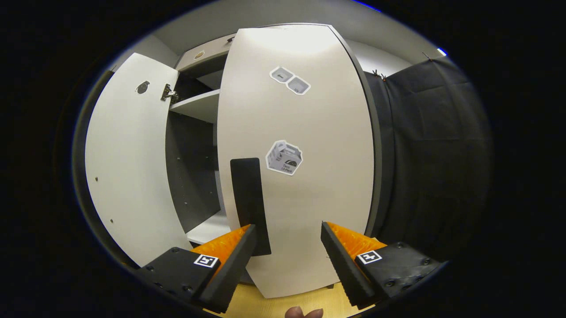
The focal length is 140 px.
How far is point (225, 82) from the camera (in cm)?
20.7
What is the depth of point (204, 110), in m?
0.353
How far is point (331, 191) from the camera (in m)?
0.226
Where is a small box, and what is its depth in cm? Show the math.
Position in the image: (284, 158)
Edge pixels: (269, 150), (299, 166)
Size in pixels = sqrt((299 - 269)^2 + (166 - 150)^2) = 34 px
Physical size ≈ 5.5 cm
Distance from the camera = focal length * physical size / size in pixels = 140 * 5.5 / 34 = 22.6 cm
